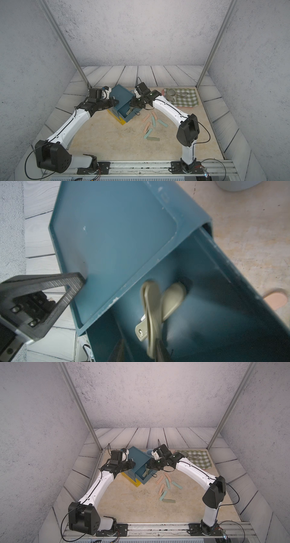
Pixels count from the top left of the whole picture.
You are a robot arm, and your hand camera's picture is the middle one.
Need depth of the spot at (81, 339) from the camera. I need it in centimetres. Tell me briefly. 55.2 cm from the camera.
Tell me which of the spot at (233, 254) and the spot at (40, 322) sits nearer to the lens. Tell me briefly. The spot at (40, 322), I think.
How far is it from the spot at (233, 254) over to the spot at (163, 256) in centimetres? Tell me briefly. roughly 23.2 cm
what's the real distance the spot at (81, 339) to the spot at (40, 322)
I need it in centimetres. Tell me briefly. Just about 58.0 cm.
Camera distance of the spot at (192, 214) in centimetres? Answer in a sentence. The spot at (192, 214) sits about 6.5 cm away.
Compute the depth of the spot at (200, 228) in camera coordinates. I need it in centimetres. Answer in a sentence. I'd estimate 6.8 cm.
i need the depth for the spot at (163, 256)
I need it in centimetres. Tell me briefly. Looks like 7.2 cm.
